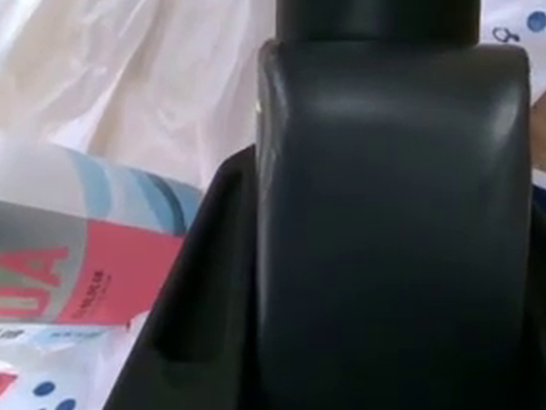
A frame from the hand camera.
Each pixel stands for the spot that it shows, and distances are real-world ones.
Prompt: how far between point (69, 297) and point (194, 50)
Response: About 15.0 cm, straight-line.

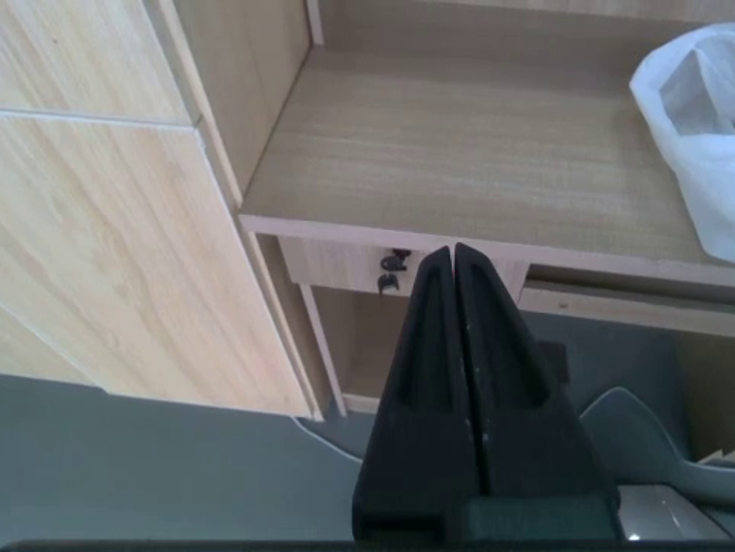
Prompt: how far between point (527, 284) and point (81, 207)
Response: About 49.9 cm, straight-line.

